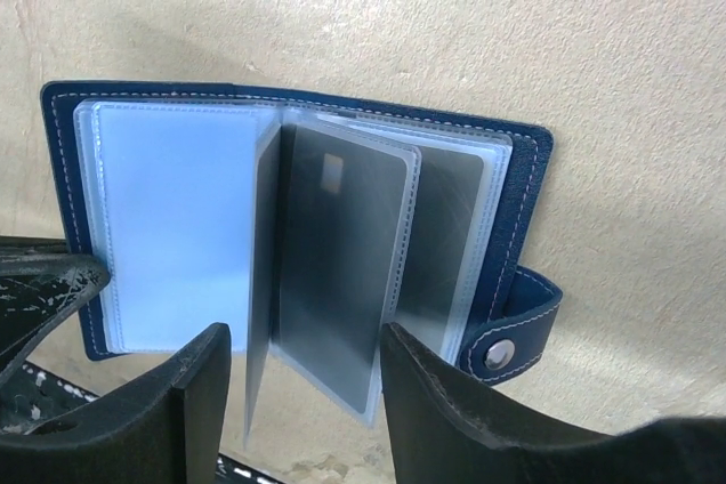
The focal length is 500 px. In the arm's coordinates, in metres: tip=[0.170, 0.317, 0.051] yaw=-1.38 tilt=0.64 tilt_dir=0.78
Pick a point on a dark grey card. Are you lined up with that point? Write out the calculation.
Dark grey card: at (336, 263)
Where the gripper would land if lowered vertically: (328, 305)
Error right in the image ~ 0.002 m
Error up in the image ~ 0.016 m
Image right, in the arm's axes = (cos(yaw), sin(yaw)) = (cos(-1.38), sin(-1.38)) = (0.190, -0.982)
Image up, in the arm's axes = (-sin(yaw), cos(yaw)) = (0.982, 0.190)
Move = error right * image right + error up * image up = 0.002 * (0.190, -0.982) + 0.016 * (0.982, 0.190) = (0.016, 0.001) m
Goal = tip + move = (0.170, 0.317) + (0.016, 0.001) = (0.186, 0.318) m
Distance to move = sqrt(0.016**2 + 0.001**2) = 0.016 m
Lined up (within 0.02 m)? 0.016 < 0.02, so yes
